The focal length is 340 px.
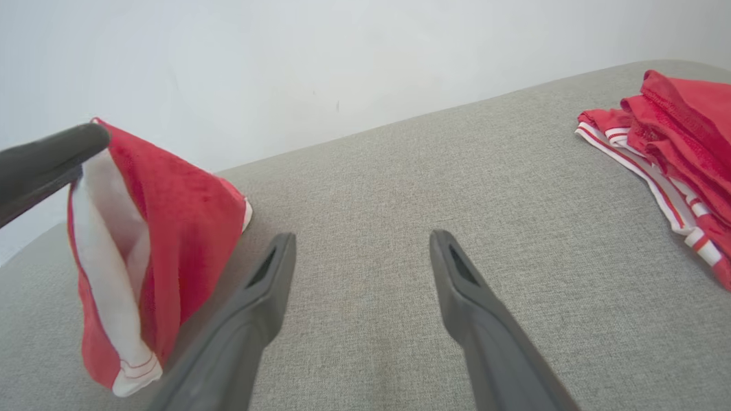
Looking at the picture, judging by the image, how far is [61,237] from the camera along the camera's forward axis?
48.7 centimetres

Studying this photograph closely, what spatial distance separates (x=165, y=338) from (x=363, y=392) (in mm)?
128

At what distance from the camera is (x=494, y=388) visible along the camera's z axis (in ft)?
0.200

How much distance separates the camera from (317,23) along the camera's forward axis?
54.7 cm

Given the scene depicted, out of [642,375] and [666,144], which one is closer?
[642,375]

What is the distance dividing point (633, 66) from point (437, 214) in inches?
14.06

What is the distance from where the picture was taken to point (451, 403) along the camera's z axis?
15.4 centimetres

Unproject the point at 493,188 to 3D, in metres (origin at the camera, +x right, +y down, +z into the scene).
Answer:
(0.099, -0.013, 0.259)

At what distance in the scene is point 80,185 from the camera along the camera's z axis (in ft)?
0.519

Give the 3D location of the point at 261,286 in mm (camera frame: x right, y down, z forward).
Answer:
(-27, 21, 86)

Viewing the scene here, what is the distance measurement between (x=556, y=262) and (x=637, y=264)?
0.041m

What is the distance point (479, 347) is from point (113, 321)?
182 millimetres

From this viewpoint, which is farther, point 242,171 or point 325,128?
point 325,128

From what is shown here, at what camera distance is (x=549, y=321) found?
6.62 inches

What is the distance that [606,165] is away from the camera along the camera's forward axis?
0.797 ft

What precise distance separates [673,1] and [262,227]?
0.663 meters

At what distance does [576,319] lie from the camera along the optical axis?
16.4 centimetres

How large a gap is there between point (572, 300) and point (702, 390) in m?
0.063

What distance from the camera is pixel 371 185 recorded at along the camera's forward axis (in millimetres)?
316

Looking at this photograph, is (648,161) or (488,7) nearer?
(648,161)

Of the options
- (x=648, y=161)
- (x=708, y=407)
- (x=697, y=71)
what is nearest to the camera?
(x=708, y=407)

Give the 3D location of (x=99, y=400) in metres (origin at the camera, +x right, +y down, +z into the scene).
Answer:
(-0.185, 0.135, 0.219)

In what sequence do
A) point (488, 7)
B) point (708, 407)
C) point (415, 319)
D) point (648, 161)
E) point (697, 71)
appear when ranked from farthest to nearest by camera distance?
point (488, 7) > point (697, 71) > point (648, 161) > point (415, 319) > point (708, 407)
